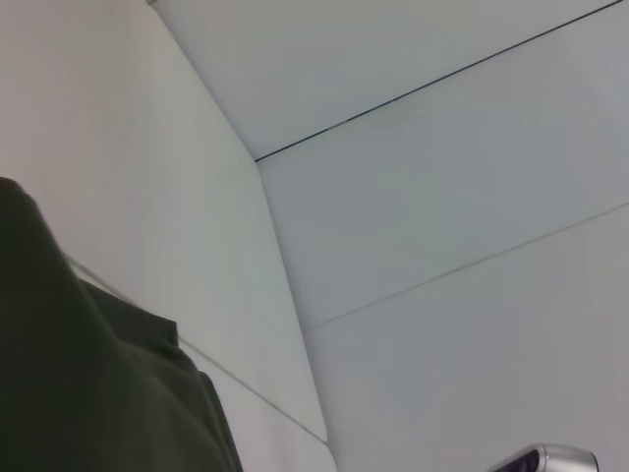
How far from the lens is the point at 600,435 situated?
0.785 metres

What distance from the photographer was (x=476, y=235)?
0.972 metres

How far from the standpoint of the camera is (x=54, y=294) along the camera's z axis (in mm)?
369

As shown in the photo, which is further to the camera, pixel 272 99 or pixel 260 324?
pixel 272 99

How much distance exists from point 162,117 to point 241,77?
1.105 feet

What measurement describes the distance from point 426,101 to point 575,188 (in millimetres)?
318

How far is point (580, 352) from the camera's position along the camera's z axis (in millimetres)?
840

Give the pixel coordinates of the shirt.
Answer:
(80, 394)

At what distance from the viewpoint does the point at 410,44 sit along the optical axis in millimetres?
1059

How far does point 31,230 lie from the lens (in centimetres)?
37.4

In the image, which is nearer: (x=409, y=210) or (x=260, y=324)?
(x=260, y=324)

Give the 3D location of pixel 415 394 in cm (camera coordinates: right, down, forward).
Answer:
(15.9, 23.0, 89.1)

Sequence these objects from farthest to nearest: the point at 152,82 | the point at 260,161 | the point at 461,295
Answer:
the point at 260,161 > the point at 461,295 > the point at 152,82

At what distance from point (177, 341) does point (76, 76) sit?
25.0 cm

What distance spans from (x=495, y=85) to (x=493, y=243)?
1.038 feet

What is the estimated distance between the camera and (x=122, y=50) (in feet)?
2.215

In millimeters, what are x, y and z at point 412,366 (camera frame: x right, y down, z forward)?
(159, 193, 913)

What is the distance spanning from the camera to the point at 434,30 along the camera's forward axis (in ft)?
3.439
